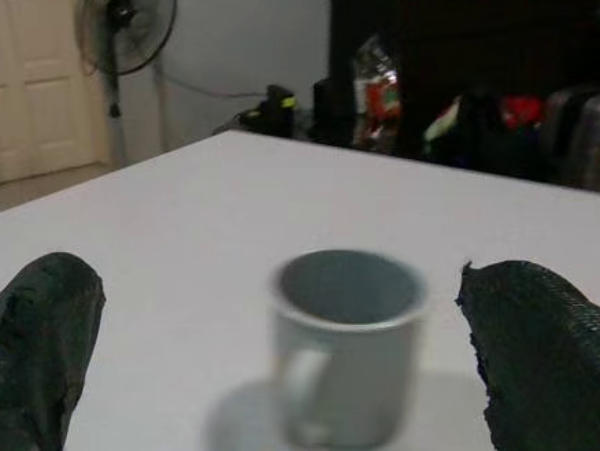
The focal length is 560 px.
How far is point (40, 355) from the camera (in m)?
0.073
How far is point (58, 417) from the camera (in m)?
0.077
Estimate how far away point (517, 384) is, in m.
0.083
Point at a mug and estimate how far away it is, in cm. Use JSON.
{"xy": [341, 342], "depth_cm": 26.2}
